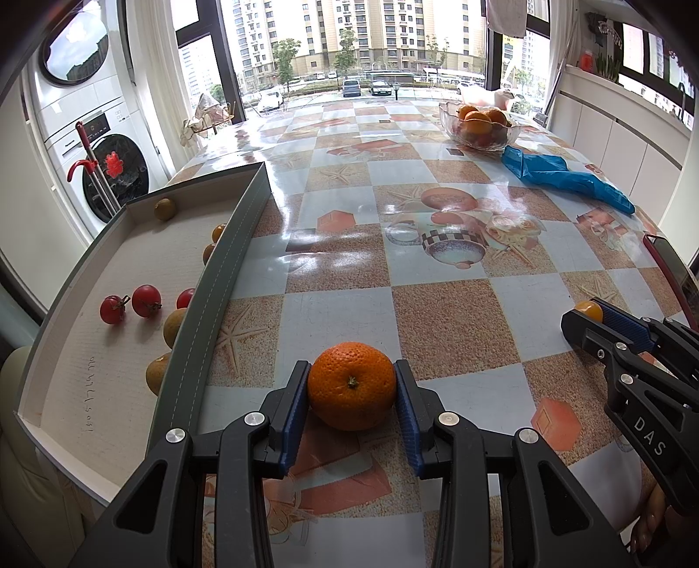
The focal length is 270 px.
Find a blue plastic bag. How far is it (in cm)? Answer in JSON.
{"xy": [545, 170], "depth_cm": 24.7}
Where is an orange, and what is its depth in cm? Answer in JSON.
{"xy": [350, 377], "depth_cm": 9.8}
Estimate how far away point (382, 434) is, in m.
0.109
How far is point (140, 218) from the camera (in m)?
0.254
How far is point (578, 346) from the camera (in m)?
0.115
